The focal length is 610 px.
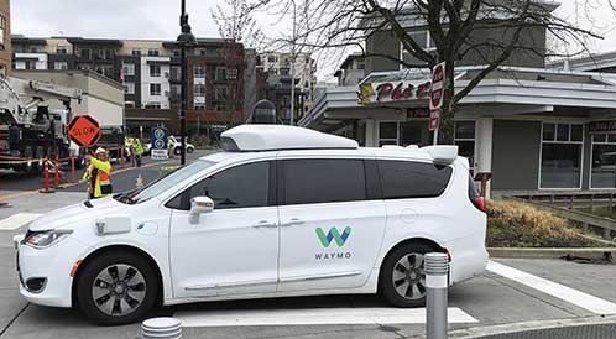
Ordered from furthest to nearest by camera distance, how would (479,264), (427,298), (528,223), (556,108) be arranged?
(556,108), (528,223), (479,264), (427,298)

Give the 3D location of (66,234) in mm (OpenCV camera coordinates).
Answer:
(-2184, 586, 5384)

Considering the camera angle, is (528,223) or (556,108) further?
(556,108)

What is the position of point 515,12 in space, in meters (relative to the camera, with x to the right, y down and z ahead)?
(4.32, -3.27, 12.96)

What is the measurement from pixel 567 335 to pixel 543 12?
9825 millimetres

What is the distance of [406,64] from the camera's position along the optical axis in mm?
13120

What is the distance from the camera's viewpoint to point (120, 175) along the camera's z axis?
82.5 ft

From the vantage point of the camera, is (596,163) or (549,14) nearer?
(549,14)

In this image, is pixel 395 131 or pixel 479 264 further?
pixel 395 131

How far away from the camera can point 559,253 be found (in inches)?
399

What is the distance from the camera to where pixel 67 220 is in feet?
18.1

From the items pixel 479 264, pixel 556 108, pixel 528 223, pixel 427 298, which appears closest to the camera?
pixel 427 298

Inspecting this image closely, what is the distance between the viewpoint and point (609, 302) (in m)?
7.02

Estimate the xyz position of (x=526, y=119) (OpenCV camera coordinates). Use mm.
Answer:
(7344, -1683, 20844)

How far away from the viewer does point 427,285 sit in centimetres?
476

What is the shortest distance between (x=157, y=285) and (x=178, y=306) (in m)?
0.69

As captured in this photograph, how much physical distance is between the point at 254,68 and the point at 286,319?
2174 centimetres

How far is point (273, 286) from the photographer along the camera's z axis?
5844 millimetres

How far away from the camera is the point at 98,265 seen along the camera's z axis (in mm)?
5380

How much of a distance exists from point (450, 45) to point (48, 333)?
922cm

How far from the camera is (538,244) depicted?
10610 mm

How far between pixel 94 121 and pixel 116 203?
42.7 feet

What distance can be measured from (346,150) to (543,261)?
4948 mm
